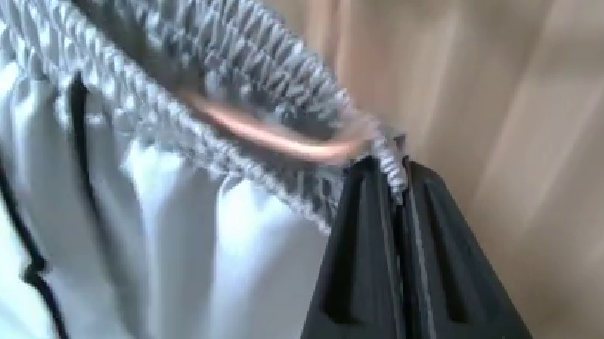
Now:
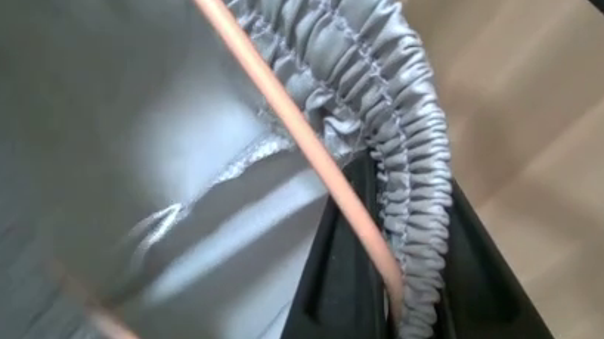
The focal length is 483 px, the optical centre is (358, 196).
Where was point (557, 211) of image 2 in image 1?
[584, 51]
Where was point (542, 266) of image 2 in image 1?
[595, 115]
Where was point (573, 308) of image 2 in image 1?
out of view
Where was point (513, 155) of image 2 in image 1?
[515, 14]
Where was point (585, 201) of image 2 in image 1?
out of view
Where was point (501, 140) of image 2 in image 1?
[499, 5]
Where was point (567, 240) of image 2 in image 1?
out of view
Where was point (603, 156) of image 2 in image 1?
out of view
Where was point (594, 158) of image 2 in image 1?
out of view
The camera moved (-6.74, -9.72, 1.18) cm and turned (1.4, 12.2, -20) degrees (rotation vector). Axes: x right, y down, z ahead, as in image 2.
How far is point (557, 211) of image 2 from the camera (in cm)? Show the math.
Match in image 1: (584, 51)
Lens distortion: small
Without the rotation = (584, 51) rotated by (-1.4, -12.2, 20) degrees = (499, 136)
Parallax in y = 136 - 211 = -75 px
Pixels from centre = 136 - 196 = -60 px
Depth = (focal length * move down - pixels from centre * move ahead) / parallax = (483 * (-9.72) - (-60) * 1.18) / (-75) = (-4694.76 - (-70.8)) / (-75) = -4623.96 / (-75) = 61.7 cm
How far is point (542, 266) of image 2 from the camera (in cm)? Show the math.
Match in image 1: (595, 115)
Lens distortion: small
Without the rotation = (595, 115) rotated by (-1.4, -12.2, 20) degrees = (489, 195)
Parallax in y = 195 - 266 = -71 px
Pixels from centre = 195 - 196 = -1 px
Depth = (focal length * move down - pixels from centre * move ahead) / parallax = (483 * (-9.72) - (-1) * 1.18) / (-71) = (-4694.76 - (-1.18)) / (-71) = -4693.58 / (-71) = 66.1 cm
